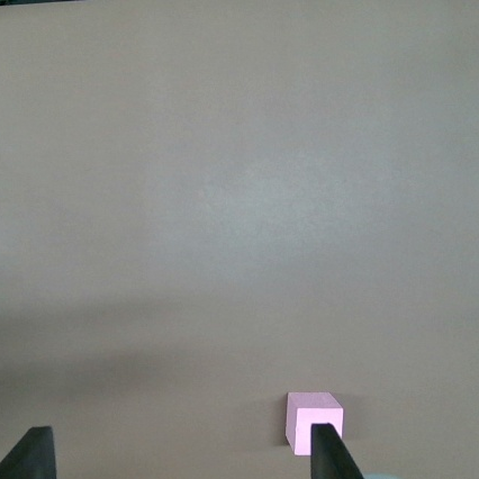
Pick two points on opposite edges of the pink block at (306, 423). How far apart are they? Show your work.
Real size ≈ 7.1 cm
Endpoints: (287, 423), (342, 423)
Size in pixels = 342 − 287 = 55 px
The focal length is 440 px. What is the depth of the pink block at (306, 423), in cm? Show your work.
Distance from the camera = focal length × real size ÷ size in pixels = 440 × 7.1 ÷ 55 = 56.8 cm
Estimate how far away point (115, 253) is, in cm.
58.6
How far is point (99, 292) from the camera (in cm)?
58.8
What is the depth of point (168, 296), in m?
0.591
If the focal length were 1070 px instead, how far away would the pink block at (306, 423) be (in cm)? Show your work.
Distance from the camera = focal length × real size ÷ size in pixels = 1070 × 7.1 ÷ 55 = 138.1 cm
